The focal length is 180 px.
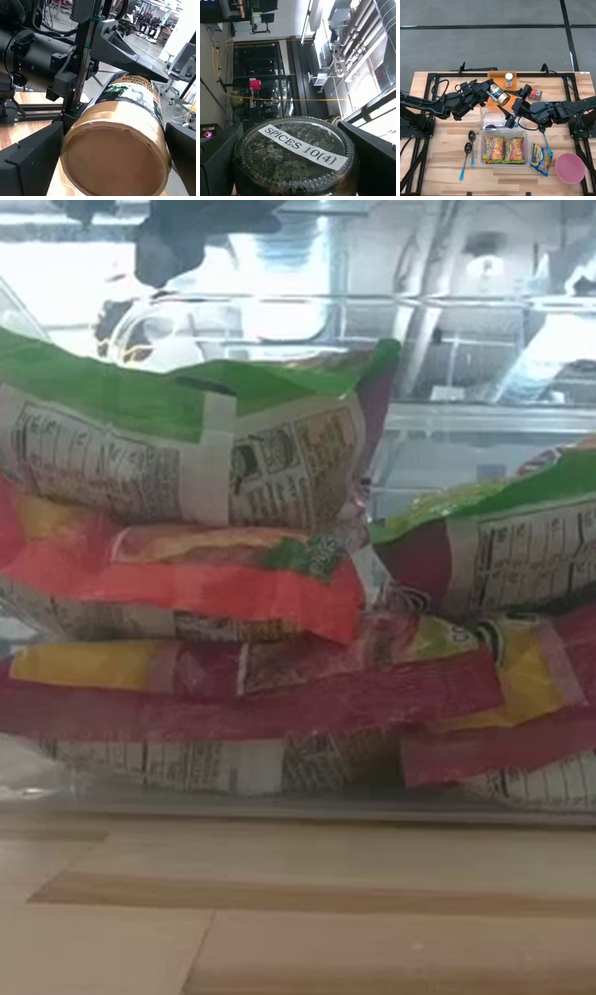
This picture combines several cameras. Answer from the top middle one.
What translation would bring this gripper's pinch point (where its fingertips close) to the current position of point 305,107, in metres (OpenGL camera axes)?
(0.192, -0.246, -4.854)

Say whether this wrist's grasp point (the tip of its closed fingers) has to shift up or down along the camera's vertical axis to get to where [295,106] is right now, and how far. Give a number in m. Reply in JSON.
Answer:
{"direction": "down", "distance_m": 0.218}

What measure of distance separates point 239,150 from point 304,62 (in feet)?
17.605

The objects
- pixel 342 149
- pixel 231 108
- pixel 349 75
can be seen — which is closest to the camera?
pixel 342 149

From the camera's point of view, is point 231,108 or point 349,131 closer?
point 349,131

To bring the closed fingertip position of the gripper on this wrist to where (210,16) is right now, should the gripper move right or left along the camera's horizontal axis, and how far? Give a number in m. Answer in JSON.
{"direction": "left", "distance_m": 1.680}

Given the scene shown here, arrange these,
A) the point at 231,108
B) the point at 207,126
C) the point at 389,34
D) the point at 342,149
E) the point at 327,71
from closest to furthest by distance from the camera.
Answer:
the point at 342,149 < the point at 389,34 < the point at 207,126 < the point at 327,71 < the point at 231,108

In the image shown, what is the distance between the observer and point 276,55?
553.3cm

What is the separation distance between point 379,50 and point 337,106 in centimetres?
180.0

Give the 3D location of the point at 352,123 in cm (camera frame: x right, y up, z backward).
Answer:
(72.6, -34.2, -247.3)

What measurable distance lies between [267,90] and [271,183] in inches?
203.03

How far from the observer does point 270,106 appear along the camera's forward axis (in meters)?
5.013

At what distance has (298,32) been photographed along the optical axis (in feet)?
17.888

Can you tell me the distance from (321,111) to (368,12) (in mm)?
2708

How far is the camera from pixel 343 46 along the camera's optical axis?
3753 millimetres

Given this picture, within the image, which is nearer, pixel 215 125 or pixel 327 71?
pixel 215 125

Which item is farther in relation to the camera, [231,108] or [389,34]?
[231,108]

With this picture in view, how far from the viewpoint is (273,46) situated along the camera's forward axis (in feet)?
18.430

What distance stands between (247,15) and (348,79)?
261.1 centimetres

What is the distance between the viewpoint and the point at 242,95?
16.632ft

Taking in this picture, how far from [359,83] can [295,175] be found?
3.558m

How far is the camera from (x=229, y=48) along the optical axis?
17.815ft

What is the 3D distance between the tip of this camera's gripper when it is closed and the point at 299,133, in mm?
14

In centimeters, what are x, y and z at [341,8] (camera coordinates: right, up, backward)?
(79.7, 168.4, -341.2)

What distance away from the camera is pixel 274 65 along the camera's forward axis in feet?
17.858

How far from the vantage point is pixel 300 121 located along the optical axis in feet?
0.352

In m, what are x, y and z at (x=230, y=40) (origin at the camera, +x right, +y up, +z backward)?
(-2.082, 1.798, -5.253)
